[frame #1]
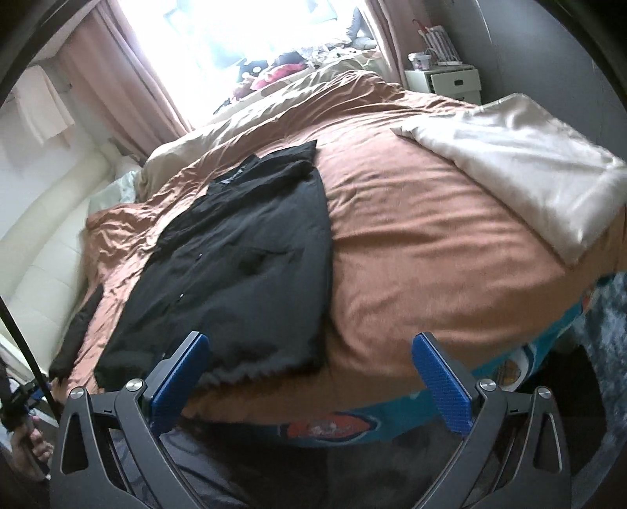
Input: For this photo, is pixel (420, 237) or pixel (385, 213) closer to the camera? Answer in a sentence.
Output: It looks like pixel (420, 237) is nearer.
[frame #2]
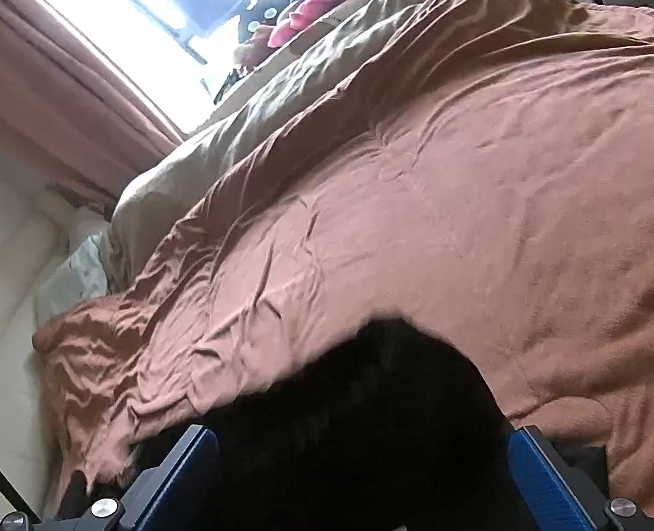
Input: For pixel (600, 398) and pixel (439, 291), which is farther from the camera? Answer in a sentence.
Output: It's pixel (439, 291).
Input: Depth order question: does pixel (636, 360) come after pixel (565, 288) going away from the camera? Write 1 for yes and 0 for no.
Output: 0
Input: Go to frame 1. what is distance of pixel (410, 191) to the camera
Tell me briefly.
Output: 34.1 cm from the camera.
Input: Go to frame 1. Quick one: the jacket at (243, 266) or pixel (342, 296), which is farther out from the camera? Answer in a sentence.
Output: The jacket at (243, 266) lies farther out.
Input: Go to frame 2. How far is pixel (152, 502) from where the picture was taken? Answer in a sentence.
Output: The camera is 7.1 cm from pixel (152, 502).
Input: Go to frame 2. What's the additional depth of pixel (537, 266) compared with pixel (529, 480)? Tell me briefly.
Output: About 10.4 cm further away.
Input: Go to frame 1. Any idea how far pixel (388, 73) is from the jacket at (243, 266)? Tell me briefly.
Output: Roughly 166.7 cm.
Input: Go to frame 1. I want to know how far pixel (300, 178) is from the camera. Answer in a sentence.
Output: Pixel (300, 178) sits about 49.8 cm away.
